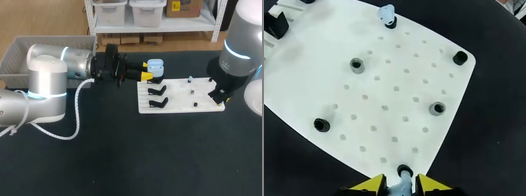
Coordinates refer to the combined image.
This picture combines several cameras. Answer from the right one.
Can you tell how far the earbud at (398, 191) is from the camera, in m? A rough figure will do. Depth: 0.09 metres.
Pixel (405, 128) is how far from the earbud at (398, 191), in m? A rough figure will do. My estimate is 0.06 metres.
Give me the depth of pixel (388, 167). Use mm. Its depth is about 123 millimetres.
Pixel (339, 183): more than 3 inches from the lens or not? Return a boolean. true
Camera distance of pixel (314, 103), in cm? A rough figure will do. About 13 centimetres.
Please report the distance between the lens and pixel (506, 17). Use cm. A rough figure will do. That's 19 centimetres.
